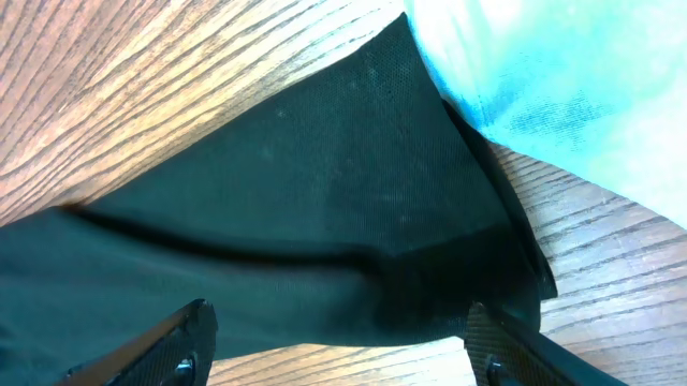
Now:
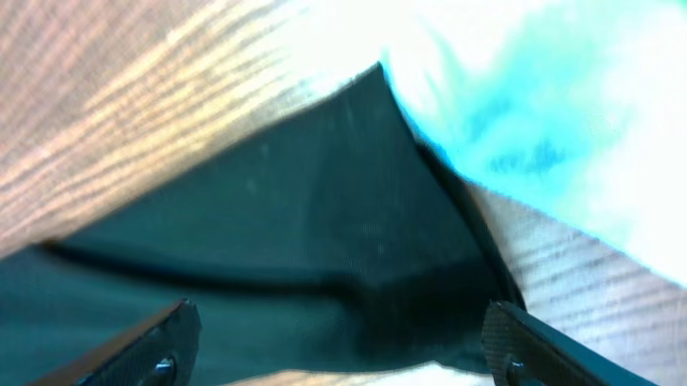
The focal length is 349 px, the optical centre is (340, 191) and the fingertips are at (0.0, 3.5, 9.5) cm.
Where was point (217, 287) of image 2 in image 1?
[232, 260]
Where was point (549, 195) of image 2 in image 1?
[580, 157]
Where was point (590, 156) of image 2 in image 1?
[629, 111]
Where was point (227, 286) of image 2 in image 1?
[242, 259]
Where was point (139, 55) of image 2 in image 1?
[143, 21]
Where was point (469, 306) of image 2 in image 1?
[495, 277]
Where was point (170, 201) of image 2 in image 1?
[182, 174]
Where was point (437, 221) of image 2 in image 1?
[462, 187]
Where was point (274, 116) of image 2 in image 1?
[285, 80]
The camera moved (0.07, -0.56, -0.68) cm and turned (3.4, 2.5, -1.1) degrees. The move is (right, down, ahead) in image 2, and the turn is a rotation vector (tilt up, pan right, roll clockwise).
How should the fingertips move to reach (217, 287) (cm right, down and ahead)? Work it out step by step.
Match in image 1: (232, 260)
Lens distortion: small
With the camera's turn undone = (232, 260) rotated by (-3.4, -2.5, 1.1) degrees = (212, 281)
Disparity in y = 281 - 287 = -6 px, too small to triangulate
Depth: about 22.0 cm
Right of the camera = (x - centre x) * depth / focal length = (217 - 340) * 22.0 / 349 = -7.8 cm
Down from the camera = (y - centre y) * depth / focal length = (287 - 191) * 22.0 / 349 = 6.1 cm
Offset = (right, down, depth) - fingertips = (-7.8, 6.1, 22.0) - (0.0, 3.5, 9.5) = (-7.8, 2.6, 12.5) cm
If I closed now, would that point be between the fingertips? no
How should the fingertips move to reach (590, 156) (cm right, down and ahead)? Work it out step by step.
Match in image 1: (629, 111)
Lens distortion: small
With the camera's turn undone = (629, 111) rotated by (-3.4, -2.5, 1.1) degrees = (602, 140)
Disparity in y = 140 - 156 = -16 px
Pixels from centre = 140 - 191 = -51 px
Depth = (focal length * move down - pixels from centre * move ahead) / disparity = (349 * (-0.56) - (-51) * (-0.68)) / (-16) = (-195.44 - 34.68) / (-16) = -230.12 / (-16) = 14.4 cm
Right of the camera: about 10.5 cm
Down from the camera: about -1.5 cm
Offset = (right, down, depth) - fingertips = (10.5, -1.5, 14.4) - (0.0, 3.5, 9.5) = (10.5, -5.0, 4.9) cm
If I closed now, would that point be between the fingertips? no
